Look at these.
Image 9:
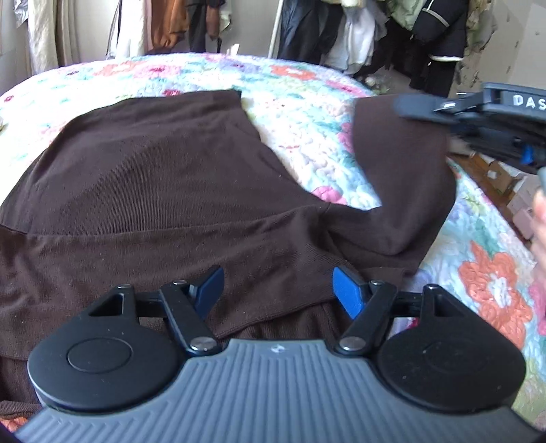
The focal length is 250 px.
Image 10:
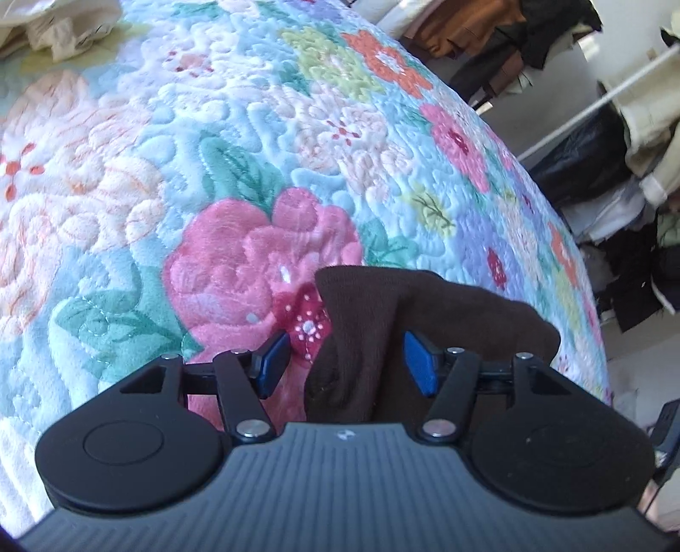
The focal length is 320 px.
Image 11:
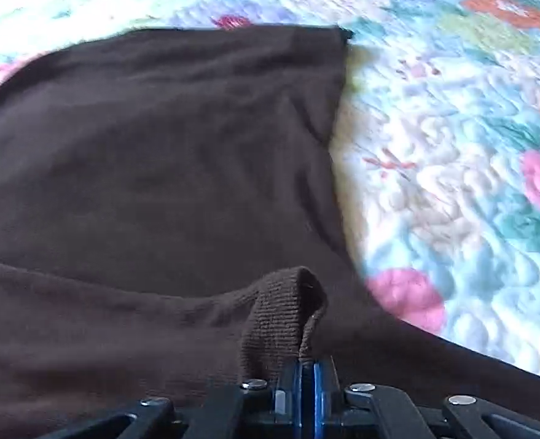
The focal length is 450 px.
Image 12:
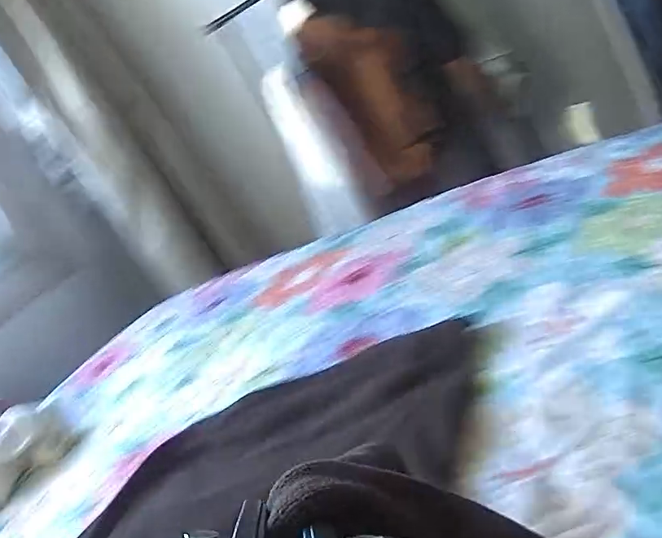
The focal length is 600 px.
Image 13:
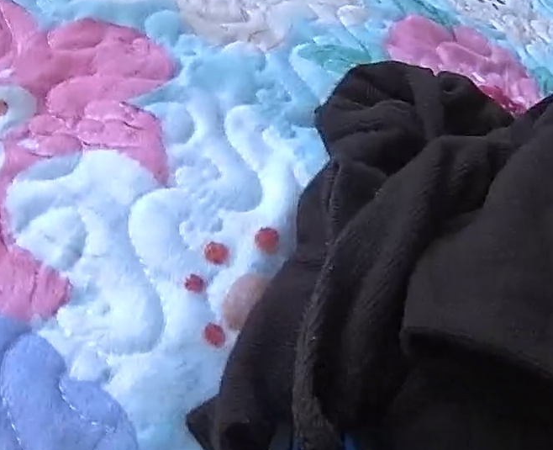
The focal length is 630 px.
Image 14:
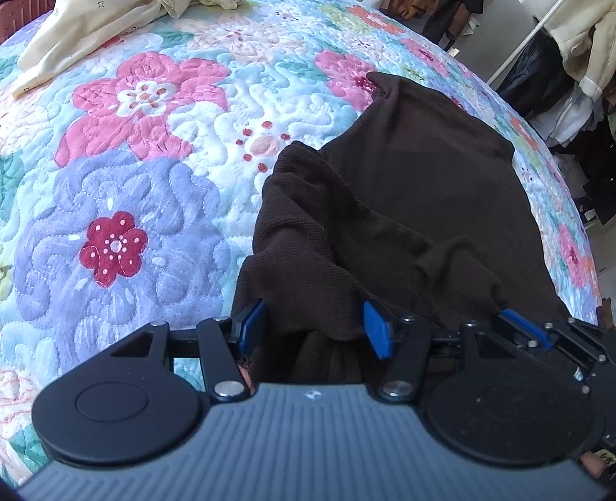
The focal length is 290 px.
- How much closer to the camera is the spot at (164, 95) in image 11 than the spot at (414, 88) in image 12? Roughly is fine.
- 0.87m.
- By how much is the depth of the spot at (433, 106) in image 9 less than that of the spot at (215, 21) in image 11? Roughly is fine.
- 0.38m.
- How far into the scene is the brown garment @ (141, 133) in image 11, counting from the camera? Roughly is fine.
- 0.33m.
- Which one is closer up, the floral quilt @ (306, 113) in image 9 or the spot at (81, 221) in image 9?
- The spot at (81, 221) in image 9.
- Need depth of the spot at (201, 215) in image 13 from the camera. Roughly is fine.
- 0.21m.
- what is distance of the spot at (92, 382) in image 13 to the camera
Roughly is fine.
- 0.16m.
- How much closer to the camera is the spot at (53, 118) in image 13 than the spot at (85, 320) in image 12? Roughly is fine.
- 1.40m.
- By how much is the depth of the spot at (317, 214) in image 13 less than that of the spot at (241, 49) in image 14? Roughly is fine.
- 0.08m.
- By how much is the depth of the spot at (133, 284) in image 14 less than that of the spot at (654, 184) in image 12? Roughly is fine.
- 0.49m.
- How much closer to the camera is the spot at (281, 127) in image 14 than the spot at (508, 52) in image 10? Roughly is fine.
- 0.44m.
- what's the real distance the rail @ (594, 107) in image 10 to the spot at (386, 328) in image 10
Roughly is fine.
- 1.21m.
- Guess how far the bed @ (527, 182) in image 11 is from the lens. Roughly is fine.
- 0.31m.
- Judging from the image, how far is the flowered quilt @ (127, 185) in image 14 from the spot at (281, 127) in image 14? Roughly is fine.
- 0.14m.
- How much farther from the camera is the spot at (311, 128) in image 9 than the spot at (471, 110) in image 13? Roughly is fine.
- 0.21m.
